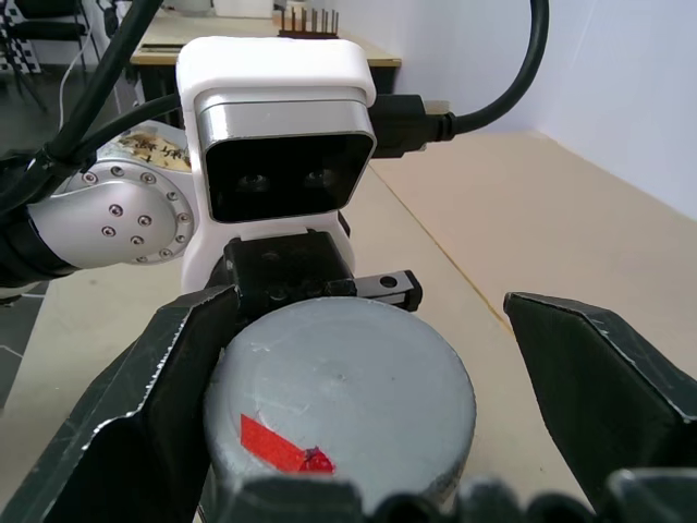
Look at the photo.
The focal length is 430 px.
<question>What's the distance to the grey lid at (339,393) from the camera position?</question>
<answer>That's 0.076 m.</answer>
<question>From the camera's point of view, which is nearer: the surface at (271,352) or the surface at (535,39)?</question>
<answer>I'd say the surface at (271,352).</answer>
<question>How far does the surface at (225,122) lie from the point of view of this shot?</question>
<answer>Roughly 0.094 m.</answer>
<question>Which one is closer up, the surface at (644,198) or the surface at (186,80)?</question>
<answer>That would be the surface at (186,80).</answer>
